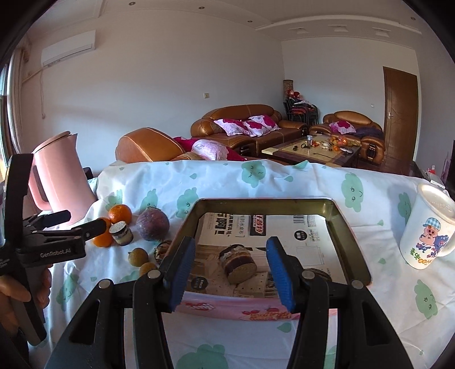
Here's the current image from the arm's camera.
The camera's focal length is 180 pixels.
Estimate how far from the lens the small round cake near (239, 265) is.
0.160 m.
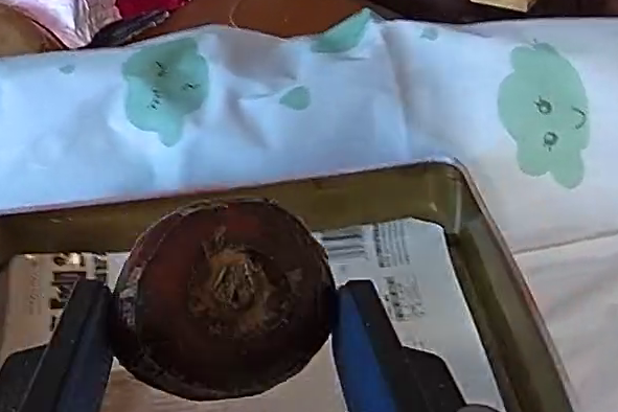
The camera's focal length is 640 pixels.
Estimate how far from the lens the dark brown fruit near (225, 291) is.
0.110 m.
